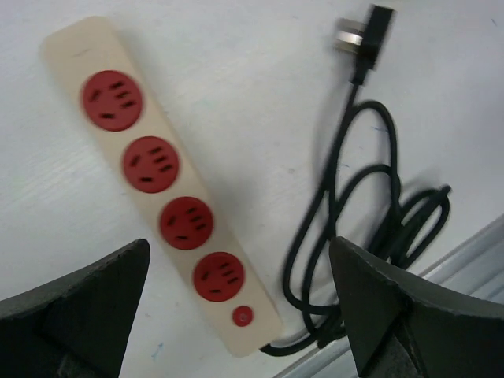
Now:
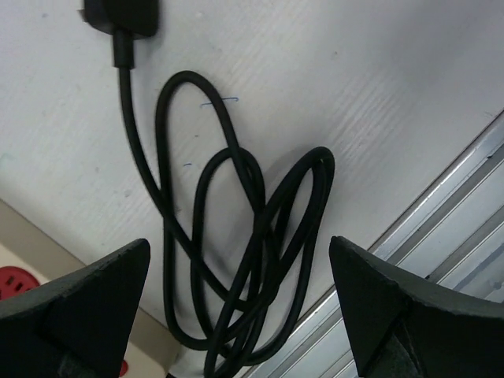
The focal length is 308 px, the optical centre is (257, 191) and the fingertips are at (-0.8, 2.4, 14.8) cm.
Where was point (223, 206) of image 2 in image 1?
[357, 205]
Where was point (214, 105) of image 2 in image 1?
[389, 133]
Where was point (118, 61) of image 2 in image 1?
[357, 79]
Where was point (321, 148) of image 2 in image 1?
[449, 187]
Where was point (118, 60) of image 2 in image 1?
[358, 78]
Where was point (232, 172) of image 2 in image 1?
[374, 183]
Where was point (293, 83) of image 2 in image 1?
[434, 139]
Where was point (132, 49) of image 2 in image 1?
[365, 73]
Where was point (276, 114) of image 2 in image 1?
[417, 155]
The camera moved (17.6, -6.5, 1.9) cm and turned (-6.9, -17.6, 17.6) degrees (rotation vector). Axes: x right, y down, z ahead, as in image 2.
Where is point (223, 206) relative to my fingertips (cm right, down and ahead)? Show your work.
Same point in image 1: (357, 205)
Lens distortion: small
Without the rotation = (357, 205) rotated by (6.9, 17.6, -17.6) degrees = (471, 115)
Disparity in x = 471 - 223 = 248 px
Pixels from centre = 471 - 257 = 214 px
Depth = (focal length * move right - pixels from centre * move ahead) / disparity = (308 * 17.6 - 214 * 1.9) / 248 = (5420.8 - 406.6) / 248 = 5014.2 / 248 = 20.2 cm
Right of the camera = (x - centre x) * depth / focal length = (223 - 257) * 20.2 / 308 = -2.2 cm
Down from the camera = (y - centre y) * depth / focal length = (206 - 191) * 20.2 / 308 = 1.0 cm
Offset = (right, down, depth) - fingertips = (-2.2, 1.0, 20.2) - (-0.8, 2.4, 14.8) = (-1.4, -1.4, 5.4) cm
Between the fingers? no
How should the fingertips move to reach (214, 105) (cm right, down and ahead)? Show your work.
Same point in image 1: (389, 133)
Lens distortion: small
Without the rotation = (389, 133) rotated by (6.9, 17.6, -17.6) degrees = (492, 13)
Disparity in x = 492 - 214 = 278 px
Pixels from centre = 492 - 257 = 235 px
Depth = (focal length * move right - pixels from centre * move ahead) / disparity = (308 * 17.6 - 235 * 1.9) / 278 = (5420.8 - 446.5) / 278 = 4974.3 / 278 = 17.9 cm
Right of the camera = (x - centre x) * depth / focal length = (214 - 257) * 17.9 / 308 = -2.5 cm
Down from the camera = (y - centre y) * depth / focal length = (105 - 191) * 17.9 / 308 = -5.0 cm
Offset = (right, down, depth) - fingertips = (-2.5, -5.0, 17.9) - (-0.8, 2.4, 14.8) = (-1.7, -7.4, 3.1) cm
Between the fingers? no
